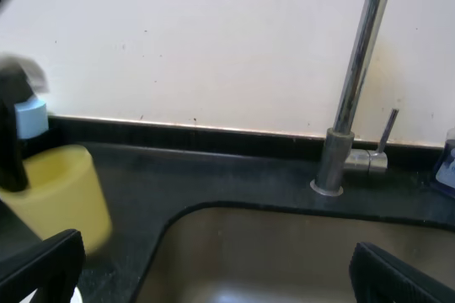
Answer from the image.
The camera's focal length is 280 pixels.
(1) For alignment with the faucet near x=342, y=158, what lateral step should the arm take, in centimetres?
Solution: It comes to 16.9 cm right.
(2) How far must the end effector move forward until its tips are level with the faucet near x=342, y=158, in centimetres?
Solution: Close to 26.8 cm.
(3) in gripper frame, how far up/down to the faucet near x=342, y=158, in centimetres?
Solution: Go 11.1 cm down.
